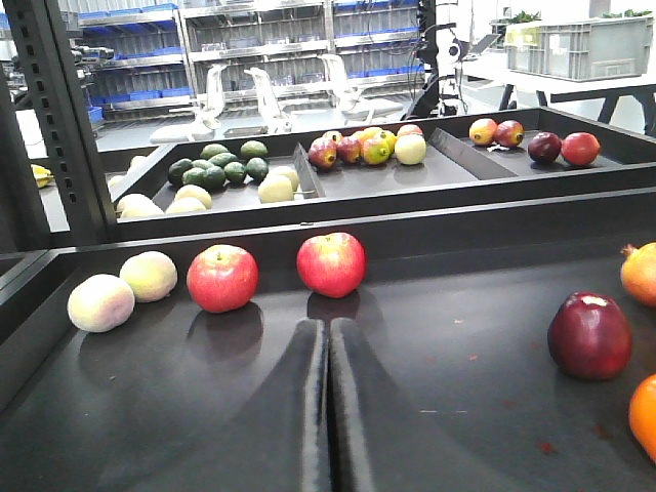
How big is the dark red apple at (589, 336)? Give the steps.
Real size ≈ 8.4 cm
Edge pixels: (589, 292), (589, 378)
Size in the image = 378 - 292 = 86 px
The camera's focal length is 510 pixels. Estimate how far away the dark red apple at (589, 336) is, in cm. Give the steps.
Depth = focal length * real size / size in the image = 510 * 8.4 / 86 = 49.8 cm
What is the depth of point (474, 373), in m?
0.55
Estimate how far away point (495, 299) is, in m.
0.69
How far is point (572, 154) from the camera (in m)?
1.18
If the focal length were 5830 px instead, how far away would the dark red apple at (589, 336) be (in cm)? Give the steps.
Depth = focal length * real size / size in the image = 5830 * 8.4 / 86 = 569.4 cm
